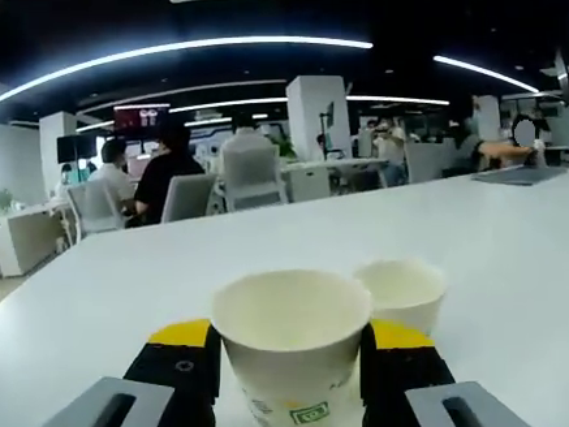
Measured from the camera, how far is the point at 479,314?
0.642 ft

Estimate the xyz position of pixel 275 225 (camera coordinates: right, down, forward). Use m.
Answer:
(-0.014, 0.020, 0.433)

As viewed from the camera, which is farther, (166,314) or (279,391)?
(166,314)

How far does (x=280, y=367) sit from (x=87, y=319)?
0.831 ft

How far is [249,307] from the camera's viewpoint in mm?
119

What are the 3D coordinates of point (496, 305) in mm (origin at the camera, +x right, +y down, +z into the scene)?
(205, 94, 199)

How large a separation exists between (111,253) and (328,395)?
391 millimetres

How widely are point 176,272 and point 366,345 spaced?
27.4 cm

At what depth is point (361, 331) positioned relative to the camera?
0.10 meters

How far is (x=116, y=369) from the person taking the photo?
0.561 ft

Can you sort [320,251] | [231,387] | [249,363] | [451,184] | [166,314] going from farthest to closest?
[451,184]
[320,251]
[166,314]
[231,387]
[249,363]

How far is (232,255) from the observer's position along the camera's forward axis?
0.35 meters

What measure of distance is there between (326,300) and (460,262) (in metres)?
0.25

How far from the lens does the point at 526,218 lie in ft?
1.16

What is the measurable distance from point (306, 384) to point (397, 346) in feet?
0.13

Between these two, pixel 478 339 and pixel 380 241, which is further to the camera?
pixel 380 241

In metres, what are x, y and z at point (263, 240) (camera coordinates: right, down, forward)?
(-0.029, 0.038, 0.387)

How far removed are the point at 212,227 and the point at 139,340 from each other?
0.837ft

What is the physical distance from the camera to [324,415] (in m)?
0.10

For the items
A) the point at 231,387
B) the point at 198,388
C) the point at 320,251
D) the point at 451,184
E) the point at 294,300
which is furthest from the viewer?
the point at 451,184

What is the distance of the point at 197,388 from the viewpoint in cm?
7.1

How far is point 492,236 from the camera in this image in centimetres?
32.1

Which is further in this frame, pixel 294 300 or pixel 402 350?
pixel 294 300
